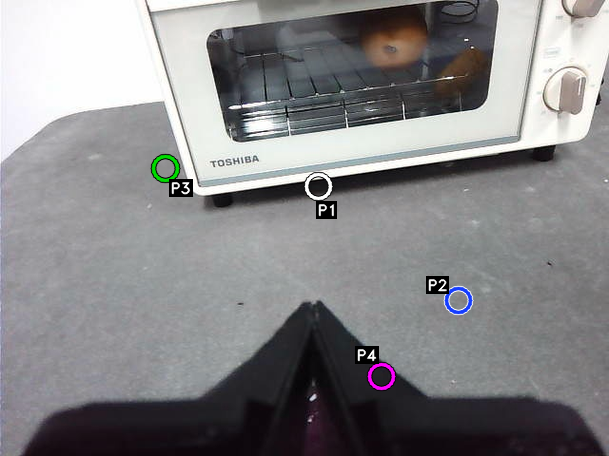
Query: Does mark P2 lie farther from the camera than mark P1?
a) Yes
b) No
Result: b)
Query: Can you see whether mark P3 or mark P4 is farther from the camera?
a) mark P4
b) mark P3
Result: b)
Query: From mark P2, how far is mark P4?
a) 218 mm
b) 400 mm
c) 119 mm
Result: a)
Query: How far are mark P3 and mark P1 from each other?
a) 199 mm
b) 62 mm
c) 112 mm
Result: a)
